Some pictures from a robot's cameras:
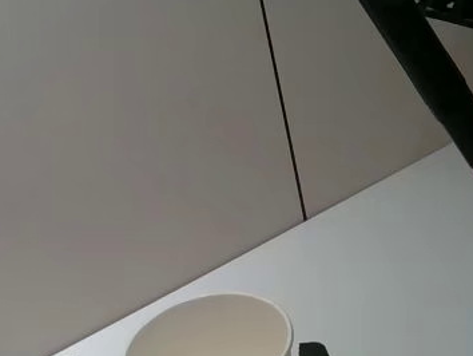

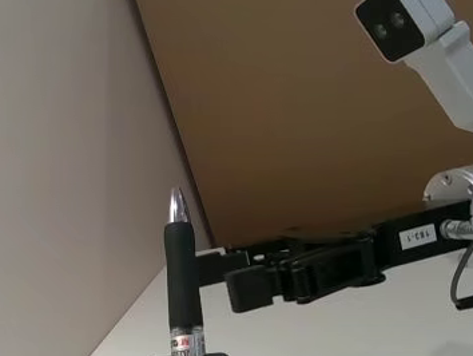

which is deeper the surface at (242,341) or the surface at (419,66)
the surface at (242,341)
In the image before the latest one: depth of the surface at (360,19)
0.637 m
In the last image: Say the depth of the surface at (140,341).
0.657 m
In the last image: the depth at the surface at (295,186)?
0.976 m
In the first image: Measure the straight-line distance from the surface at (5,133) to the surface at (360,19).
0.423 m
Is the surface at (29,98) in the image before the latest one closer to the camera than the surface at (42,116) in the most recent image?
yes
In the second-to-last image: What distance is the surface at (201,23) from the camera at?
0.519 m
